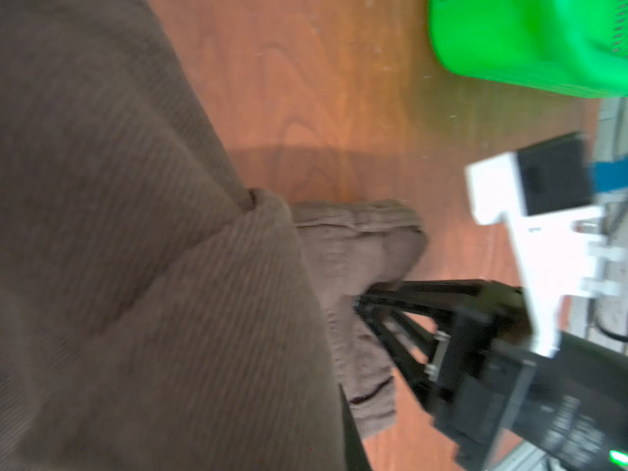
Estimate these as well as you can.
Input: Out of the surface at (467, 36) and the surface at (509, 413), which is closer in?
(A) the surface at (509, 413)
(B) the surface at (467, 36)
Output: A
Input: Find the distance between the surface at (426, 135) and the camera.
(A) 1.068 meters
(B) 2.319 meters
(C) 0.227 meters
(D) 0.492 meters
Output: C
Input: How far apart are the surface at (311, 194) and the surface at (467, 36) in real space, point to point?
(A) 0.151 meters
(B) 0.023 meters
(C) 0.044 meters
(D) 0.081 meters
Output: A
